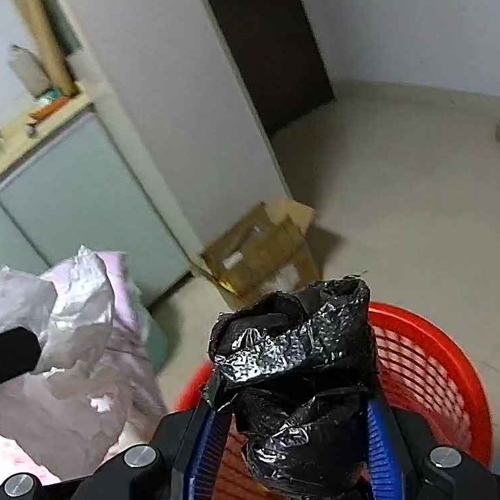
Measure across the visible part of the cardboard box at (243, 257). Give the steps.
Actual size: about 29.2 cm
Endpoints: (208, 270), (305, 237)
Apparent size = sqrt((305 - 208)^2 + (270 - 237)^2) = 102 px
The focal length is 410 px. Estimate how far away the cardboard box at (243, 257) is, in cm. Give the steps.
Depth = focal length * actual size / apparent size = 410 * 29.2 / 102 = 117.4 cm
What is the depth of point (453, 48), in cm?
158.2
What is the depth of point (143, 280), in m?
1.370
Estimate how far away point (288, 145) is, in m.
2.034
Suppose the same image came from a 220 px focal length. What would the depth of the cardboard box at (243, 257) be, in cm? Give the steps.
Depth = focal length * actual size / apparent size = 220 * 29.2 / 102 = 63.0 cm
